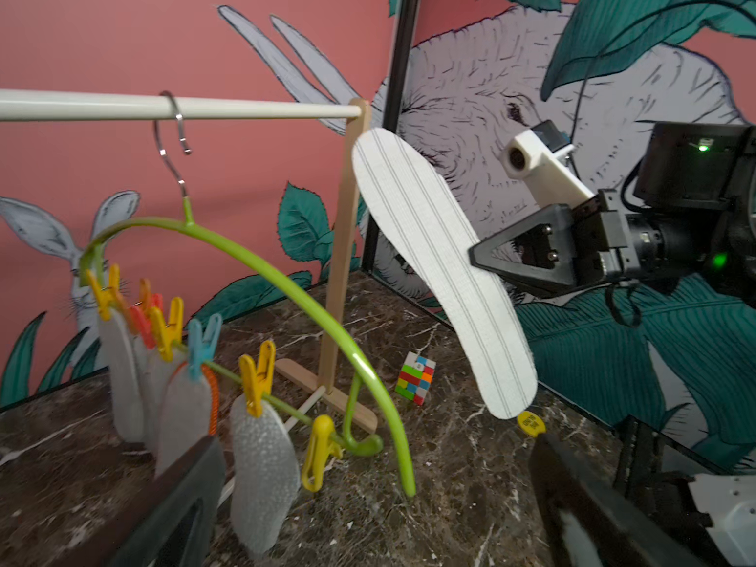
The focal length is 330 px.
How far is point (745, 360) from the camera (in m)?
0.547
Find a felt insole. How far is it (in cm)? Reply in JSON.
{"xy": [113, 329], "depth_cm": 35.9}
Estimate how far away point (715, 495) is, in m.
0.351
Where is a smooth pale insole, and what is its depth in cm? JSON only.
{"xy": [412, 205], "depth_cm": 27.3}
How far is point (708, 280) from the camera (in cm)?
27.0
